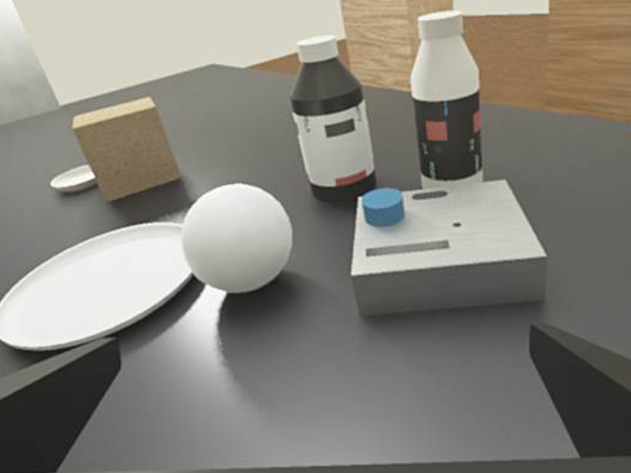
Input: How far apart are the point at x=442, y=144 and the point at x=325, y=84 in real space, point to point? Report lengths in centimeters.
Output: Approximately 10 cm
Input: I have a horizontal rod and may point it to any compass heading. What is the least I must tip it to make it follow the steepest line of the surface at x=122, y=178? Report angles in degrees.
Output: Approximately 90°
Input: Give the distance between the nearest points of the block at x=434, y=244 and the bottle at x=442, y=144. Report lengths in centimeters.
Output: Approximately 3 cm
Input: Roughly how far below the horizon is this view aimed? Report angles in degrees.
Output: Approximately 31°
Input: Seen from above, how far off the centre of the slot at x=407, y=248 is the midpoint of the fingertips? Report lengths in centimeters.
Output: Approximately 14 cm
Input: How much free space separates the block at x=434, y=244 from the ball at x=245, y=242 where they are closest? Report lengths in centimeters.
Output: Approximately 4 cm
